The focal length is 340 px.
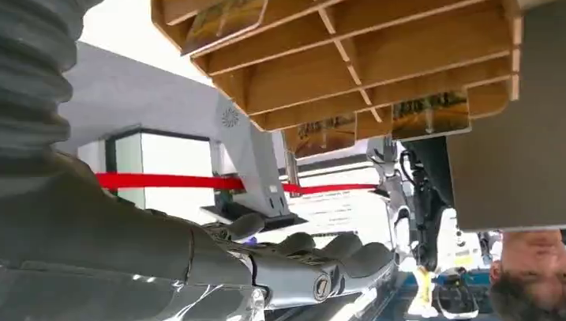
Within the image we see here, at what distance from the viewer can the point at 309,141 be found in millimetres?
283

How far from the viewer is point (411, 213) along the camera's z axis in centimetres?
223.4

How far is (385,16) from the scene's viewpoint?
198 millimetres

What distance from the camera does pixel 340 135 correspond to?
0.269 meters

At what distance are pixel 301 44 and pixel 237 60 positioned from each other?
49 millimetres

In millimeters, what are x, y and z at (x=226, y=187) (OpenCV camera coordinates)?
(-287, 140, 1789)

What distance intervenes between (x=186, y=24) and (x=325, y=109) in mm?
122

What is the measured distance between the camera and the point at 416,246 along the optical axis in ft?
7.283

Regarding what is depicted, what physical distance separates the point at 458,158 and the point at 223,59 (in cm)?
25.3

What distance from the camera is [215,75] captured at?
0.259 meters

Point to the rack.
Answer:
(362, 50)

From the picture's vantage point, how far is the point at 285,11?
0.648 ft

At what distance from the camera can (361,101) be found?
0.264 meters

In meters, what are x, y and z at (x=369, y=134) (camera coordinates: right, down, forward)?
(0.073, -0.022, 0.285)
